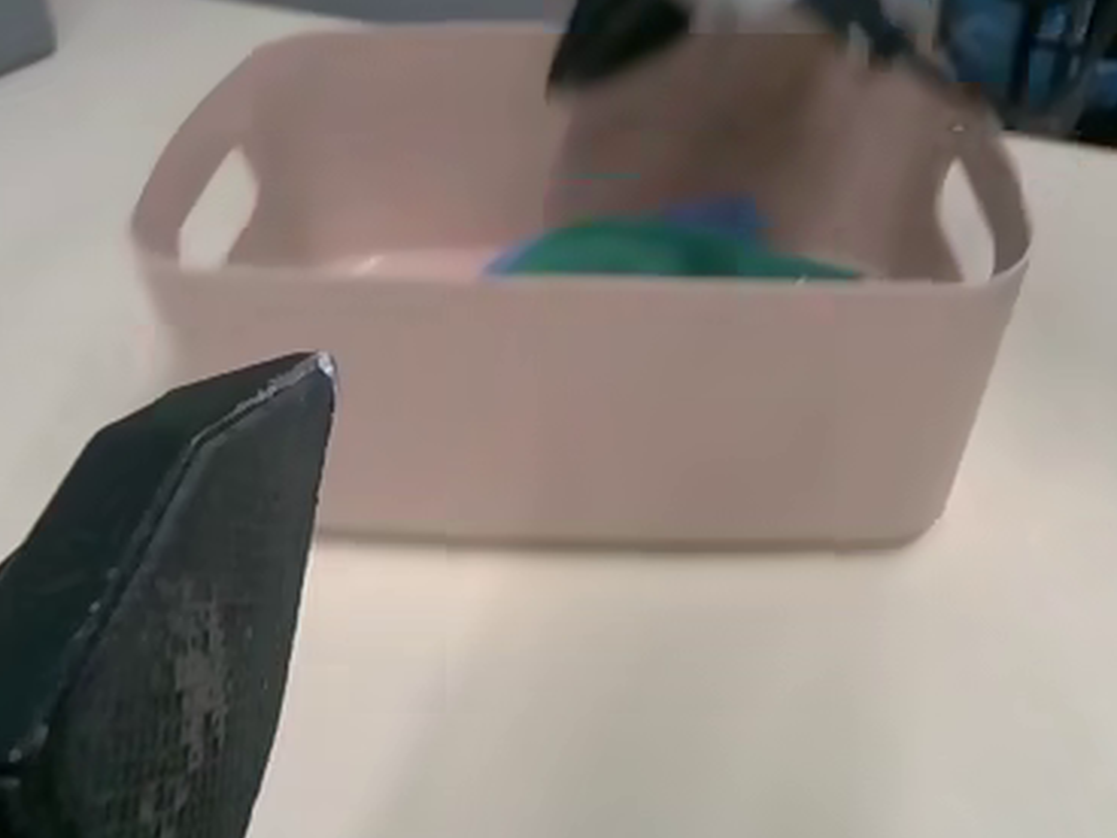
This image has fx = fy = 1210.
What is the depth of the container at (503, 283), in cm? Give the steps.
Actual size: about 21.1 cm
Edge pixels: (143, 276), (1013, 295)
Apparent size = sqrt((1013 - 143)^2 + (295 - 276)^2) = 870 px
Depth = focal length * actual size / apparent size = 1210 * 21.1 / 870 = 29.3 cm
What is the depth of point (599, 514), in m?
0.332
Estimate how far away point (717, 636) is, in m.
0.318
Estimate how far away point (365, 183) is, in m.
0.439
